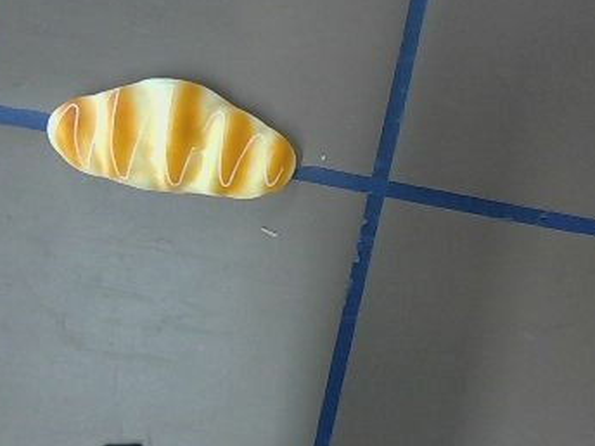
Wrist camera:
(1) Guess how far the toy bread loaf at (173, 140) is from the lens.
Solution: Approx. 43 centimeters.
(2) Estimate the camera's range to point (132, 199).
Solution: Approx. 47 centimeters.
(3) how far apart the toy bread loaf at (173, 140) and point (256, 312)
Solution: Approx. 11 centimeters.
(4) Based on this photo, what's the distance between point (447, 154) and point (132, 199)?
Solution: Approx. 18 centimeters.
